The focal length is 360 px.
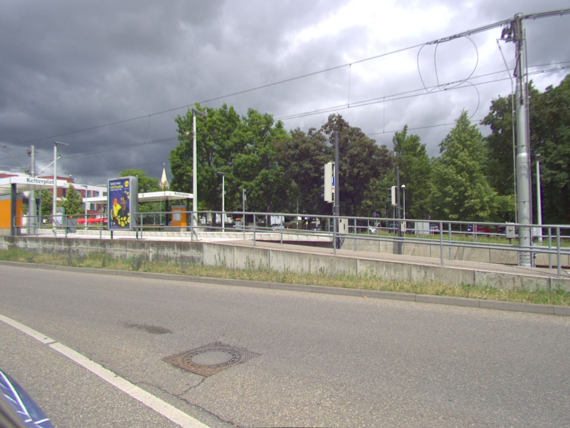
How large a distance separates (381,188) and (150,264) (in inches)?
1063

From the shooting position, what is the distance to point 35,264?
1201cm

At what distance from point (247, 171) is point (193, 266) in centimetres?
2203

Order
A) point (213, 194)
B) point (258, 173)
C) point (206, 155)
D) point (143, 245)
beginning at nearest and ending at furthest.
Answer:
1. point (143, 245)
2. point (258, 173)
3. point (213, 194)
4. point (206, 155)

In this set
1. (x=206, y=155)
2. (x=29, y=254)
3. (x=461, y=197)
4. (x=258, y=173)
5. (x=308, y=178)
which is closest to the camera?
(x=29, y=254)

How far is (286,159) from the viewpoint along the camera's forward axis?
2869cm

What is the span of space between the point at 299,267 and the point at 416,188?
26538mm

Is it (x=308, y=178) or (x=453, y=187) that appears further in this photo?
(x=308, y=178)

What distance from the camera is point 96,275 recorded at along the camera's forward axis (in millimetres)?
10070

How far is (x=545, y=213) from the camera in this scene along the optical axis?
2816 centimetres

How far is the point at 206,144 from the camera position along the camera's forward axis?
34.2m

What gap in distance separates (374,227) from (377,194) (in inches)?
560

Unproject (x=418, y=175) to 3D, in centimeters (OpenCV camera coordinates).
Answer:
(1198, -333, 3150)

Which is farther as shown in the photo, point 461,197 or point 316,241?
point 461,197

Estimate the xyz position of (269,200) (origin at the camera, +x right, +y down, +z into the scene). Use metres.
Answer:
(-1.41, -1.22, 33.68)

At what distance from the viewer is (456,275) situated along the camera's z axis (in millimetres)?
6892

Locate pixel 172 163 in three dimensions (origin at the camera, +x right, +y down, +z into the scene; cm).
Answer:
(-1108, -489, 3549)

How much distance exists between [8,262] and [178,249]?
6.91 m

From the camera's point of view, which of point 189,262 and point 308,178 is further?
point 308,178

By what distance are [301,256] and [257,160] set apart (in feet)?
77.4

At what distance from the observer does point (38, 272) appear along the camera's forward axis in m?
11.1

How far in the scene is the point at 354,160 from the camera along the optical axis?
87.4 ft

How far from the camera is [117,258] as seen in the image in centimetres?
1245
